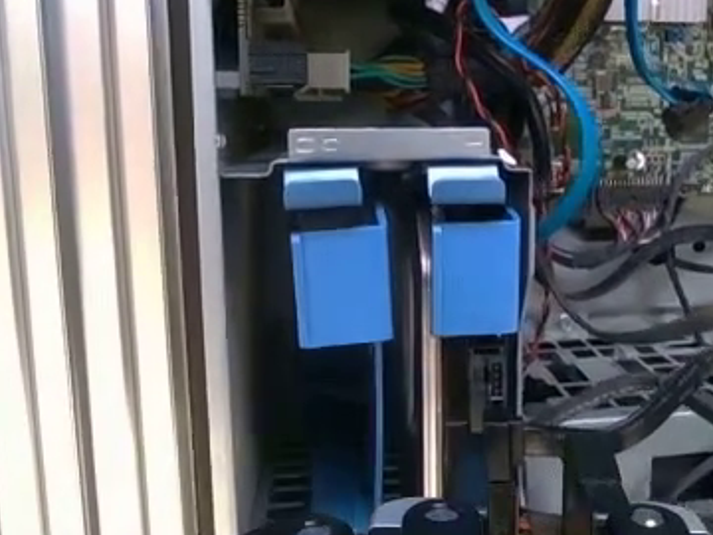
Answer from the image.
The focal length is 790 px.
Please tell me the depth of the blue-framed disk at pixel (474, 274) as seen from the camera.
Maybe 17.5 cm.

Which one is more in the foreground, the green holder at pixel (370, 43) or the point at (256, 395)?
There isn't a green holder in this view.

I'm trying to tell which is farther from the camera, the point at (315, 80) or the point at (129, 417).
That would be the point at (129, 417).

